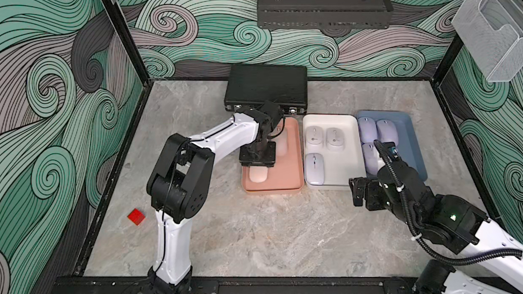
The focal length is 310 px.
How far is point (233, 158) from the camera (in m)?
1.008
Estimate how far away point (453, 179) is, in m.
0.962
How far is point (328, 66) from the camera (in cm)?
124.0
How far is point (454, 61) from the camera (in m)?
1.173
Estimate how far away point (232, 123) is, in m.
0.649
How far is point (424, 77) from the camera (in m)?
1.281
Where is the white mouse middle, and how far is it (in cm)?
(314, 134), 103.7 cm
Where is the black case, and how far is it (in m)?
(290, 84), 1.130 m
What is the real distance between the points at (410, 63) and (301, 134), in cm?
57.5
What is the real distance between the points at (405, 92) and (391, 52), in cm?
16.6
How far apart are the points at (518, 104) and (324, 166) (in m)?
0.577
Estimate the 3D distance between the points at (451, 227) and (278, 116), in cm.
46.6
